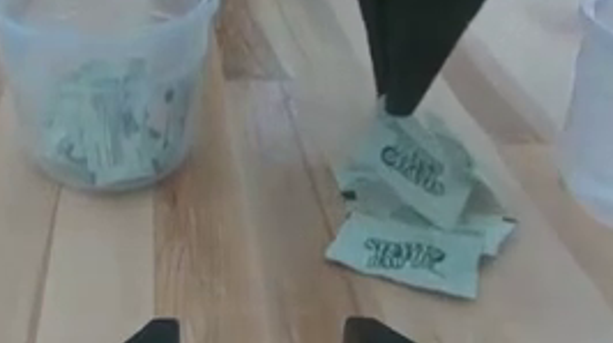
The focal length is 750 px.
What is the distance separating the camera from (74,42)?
0.286 metres

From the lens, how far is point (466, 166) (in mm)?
356

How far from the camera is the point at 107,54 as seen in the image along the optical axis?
0.956ft

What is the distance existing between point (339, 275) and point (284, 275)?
0.023 meters

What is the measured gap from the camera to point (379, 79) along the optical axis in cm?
34.3

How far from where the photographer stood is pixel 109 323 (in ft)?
0.895

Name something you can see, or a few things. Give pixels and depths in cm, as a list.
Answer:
- packets (413, 196): 34.7 cm

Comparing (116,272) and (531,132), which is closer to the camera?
(116,272)

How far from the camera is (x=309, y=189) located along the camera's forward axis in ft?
1.182

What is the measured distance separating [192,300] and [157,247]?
0.121ft

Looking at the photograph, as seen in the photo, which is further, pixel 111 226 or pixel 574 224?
pixel 574 224

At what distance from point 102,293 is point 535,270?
0.178 meters

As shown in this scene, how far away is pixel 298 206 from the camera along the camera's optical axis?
348 mm

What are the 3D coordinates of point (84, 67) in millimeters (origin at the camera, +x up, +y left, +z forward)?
(42, 90, 295)

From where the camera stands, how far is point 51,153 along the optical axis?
1.087 ft

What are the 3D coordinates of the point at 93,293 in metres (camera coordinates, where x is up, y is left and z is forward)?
(-0.048, 0.085, 0.285)

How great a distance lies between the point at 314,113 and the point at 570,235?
0.149m

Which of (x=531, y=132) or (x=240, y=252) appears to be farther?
(x=531, y=132)
